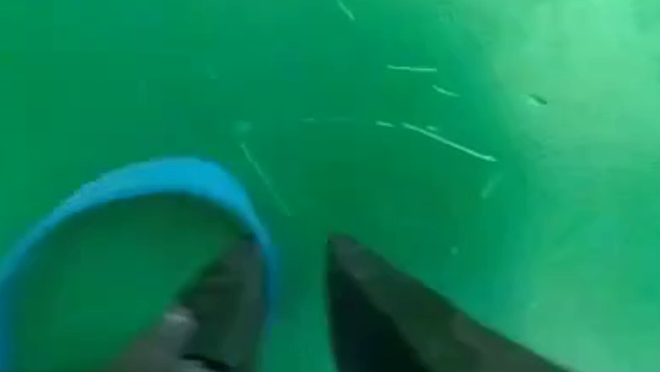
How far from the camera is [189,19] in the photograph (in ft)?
0.345

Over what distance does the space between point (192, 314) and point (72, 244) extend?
67 millimetres

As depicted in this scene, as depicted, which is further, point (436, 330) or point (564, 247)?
point (564, 247)

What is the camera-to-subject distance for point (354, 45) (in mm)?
103

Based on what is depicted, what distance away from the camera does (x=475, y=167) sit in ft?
0.348

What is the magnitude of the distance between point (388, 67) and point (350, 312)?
44 millimetres

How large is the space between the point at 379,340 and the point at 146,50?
0.070 meters

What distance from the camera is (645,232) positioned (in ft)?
0.349

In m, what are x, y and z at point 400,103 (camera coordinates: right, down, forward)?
(0.012, -0.015, 0.105)

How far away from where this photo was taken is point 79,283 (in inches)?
4.89

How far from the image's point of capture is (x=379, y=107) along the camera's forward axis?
0.346 feet

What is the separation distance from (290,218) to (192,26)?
0.140 ft

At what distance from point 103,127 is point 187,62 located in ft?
0.079

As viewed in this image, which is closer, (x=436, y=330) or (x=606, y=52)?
(x=436, y=330)

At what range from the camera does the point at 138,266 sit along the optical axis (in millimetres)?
121

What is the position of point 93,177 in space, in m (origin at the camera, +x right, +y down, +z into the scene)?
(-0.052, -0.002, 0.117)

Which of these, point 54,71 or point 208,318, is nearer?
point 208,318

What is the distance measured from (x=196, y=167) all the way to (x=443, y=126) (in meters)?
0.049

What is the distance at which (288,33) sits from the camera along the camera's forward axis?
0.341 feet

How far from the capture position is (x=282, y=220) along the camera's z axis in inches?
4.47

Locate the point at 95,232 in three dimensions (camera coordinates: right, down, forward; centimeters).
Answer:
(-5.3, 1.1, 12.0)
